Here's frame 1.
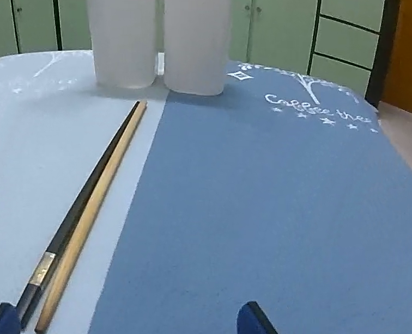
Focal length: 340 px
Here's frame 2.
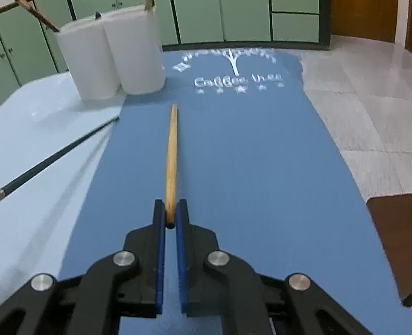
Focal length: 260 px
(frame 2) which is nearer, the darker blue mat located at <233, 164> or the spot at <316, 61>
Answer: the darker blue mat located at <233, 164>
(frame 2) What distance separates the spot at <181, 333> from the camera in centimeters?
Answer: 14.2 centimetres
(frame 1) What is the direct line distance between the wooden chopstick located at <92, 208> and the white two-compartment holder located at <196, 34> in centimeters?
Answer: 21.5 centimetres
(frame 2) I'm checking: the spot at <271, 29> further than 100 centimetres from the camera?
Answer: yes
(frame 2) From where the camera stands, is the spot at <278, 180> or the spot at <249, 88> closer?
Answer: the spot at <278, 180>
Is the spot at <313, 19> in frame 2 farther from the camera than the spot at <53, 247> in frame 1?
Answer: yes
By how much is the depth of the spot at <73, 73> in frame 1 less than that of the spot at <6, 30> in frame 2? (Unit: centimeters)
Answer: 77.7 centimetres
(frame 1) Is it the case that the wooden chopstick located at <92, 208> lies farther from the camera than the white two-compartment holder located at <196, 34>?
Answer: no
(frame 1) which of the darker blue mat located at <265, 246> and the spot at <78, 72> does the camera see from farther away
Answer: the spot at <78, 72>
